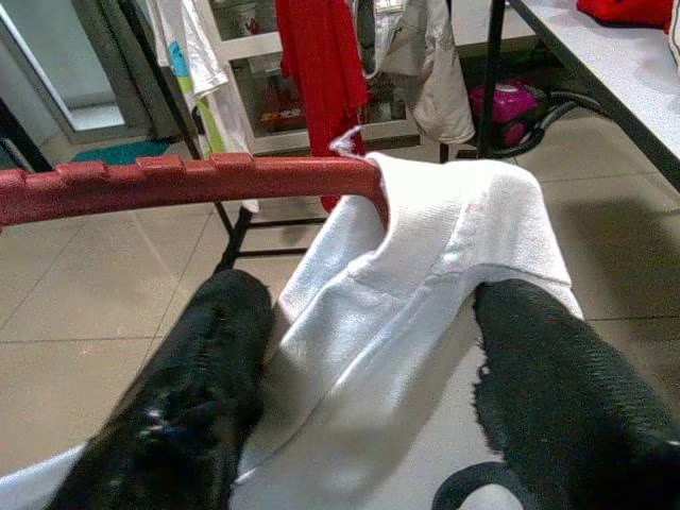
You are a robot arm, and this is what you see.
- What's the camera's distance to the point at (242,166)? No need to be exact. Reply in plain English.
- 7 centimetres or so.
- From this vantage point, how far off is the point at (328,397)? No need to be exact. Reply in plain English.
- I'd estimate 9 centimetres.
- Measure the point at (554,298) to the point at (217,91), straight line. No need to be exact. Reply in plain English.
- I get 93 centimetres.
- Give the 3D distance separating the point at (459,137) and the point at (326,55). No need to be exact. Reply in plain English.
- About 33 centimetres, straight-line.
